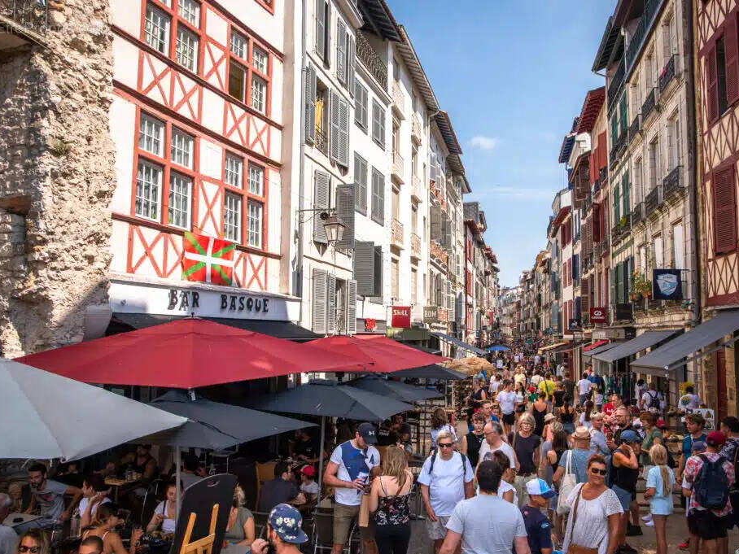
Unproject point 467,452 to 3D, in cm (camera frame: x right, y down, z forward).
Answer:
(134, 239, 912)

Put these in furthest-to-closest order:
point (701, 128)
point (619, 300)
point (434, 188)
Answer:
point (434, 188), point (619, 300), point (701, 128)

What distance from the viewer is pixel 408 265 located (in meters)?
28.6

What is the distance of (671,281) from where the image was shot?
54.1 ft

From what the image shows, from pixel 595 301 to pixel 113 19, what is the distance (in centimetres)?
2670

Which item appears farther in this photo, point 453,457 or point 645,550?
point 645,550

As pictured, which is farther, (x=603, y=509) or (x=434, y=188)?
(x=434, y=188)

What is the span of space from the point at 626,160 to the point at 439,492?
21100 mm

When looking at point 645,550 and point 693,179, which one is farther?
point 693,179

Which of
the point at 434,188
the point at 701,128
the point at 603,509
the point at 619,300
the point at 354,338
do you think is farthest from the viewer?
the point at 434,188

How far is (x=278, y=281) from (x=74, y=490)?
325 inches

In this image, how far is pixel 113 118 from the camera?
1045cm

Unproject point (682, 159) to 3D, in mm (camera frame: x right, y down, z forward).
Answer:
(7782, -2935, 16554)

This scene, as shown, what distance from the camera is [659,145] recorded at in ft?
63.0

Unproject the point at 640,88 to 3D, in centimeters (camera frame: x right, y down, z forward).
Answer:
(899, -627, 2214)

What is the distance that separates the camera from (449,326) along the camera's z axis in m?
40.4

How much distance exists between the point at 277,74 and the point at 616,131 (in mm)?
16235

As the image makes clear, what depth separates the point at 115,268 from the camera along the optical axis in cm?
1049

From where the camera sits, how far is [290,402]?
9.44m

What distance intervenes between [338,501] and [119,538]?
7.30ft

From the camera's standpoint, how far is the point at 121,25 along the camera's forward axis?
10.7m

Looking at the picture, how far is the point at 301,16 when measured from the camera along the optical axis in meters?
15.9

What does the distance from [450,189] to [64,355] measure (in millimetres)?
37819
